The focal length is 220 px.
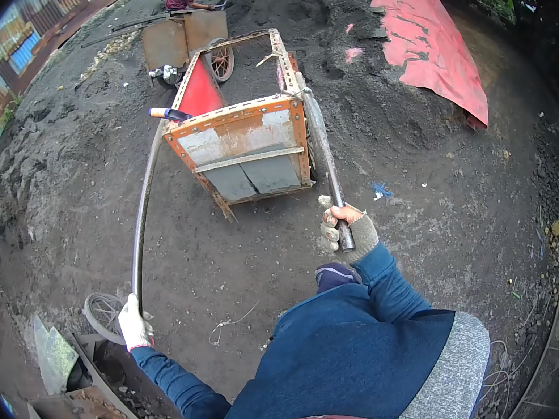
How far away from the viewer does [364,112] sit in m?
1.598

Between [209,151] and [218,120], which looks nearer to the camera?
[218,120]

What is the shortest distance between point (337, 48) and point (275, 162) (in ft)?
5.143

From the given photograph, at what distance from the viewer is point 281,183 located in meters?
1.107

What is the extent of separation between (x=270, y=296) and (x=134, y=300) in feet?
3.263

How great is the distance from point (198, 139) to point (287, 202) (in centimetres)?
85.7

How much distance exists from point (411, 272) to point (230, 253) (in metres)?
1.218

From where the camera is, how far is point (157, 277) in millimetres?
1463

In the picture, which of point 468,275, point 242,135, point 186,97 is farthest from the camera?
point 468,275

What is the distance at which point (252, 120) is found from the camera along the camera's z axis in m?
0.723

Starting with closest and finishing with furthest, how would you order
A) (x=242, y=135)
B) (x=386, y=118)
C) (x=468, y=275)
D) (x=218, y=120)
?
(x=218, y=120) → (x=242, y=135) → (x=468, y=275) → (x=386, y=118)

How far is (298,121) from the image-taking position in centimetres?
74.0

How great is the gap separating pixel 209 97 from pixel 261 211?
837 mm

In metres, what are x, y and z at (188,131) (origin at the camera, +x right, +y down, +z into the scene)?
(-0.325, -0.277, 0.708)

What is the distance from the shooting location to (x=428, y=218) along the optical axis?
1320 mm

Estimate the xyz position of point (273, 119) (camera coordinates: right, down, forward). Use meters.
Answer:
(-0.023, -0.312, 0.733)

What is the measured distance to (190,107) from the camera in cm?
95.8

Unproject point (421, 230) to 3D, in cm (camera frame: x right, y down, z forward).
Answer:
(97.1, 14.6, 130.0)

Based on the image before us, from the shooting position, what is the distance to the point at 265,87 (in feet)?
6.511

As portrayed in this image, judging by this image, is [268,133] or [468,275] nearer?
[268,133]

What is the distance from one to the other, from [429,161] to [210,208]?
5.659 ft

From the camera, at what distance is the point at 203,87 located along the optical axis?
3.697 ft

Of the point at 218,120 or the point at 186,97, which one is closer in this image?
the point at 218,120
